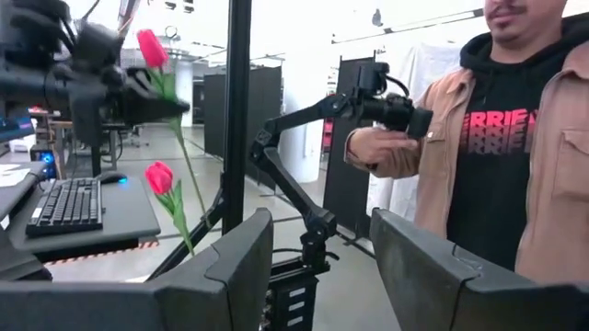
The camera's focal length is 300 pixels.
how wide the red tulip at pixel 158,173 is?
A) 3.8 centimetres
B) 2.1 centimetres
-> A
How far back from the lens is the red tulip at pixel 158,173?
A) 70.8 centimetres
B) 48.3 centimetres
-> B
